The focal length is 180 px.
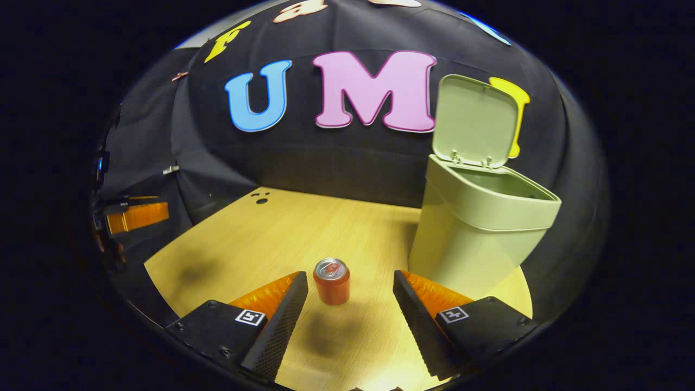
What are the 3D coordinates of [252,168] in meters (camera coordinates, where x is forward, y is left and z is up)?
(0.720, 0.447, 0.176)

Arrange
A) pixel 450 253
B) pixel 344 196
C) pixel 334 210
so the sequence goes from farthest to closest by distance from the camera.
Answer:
pixel 344 196 → pixel 334 210 → pixel 450 253

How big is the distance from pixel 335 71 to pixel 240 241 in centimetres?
64.8

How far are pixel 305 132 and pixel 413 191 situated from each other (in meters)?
0.446

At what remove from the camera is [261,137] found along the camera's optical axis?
57.9cm

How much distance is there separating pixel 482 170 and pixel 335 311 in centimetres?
44.1

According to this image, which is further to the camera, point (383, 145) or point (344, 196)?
point (344, 196)

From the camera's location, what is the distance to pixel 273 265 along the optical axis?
0.389m

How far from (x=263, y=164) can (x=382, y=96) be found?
56.8cm

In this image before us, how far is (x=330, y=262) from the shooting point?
277 mm

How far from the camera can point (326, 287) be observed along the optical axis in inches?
9.94

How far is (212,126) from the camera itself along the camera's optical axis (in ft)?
1.805

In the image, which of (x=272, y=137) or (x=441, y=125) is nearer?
(x=441, y=125)

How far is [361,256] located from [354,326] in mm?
217

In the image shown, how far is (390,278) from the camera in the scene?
1.183 feet

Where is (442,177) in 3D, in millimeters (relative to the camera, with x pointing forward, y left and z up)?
(220, -134, 38)

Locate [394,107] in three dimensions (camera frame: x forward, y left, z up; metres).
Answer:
(0.415, -0.131, 0.299)

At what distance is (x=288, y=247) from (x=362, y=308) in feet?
0.915

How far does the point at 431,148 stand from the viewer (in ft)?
1.538

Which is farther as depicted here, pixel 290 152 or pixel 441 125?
pixel 290 152

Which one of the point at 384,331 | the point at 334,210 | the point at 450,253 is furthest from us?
the point at 334,210

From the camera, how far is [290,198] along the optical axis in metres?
0.761

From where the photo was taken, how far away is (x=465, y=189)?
0.161 m
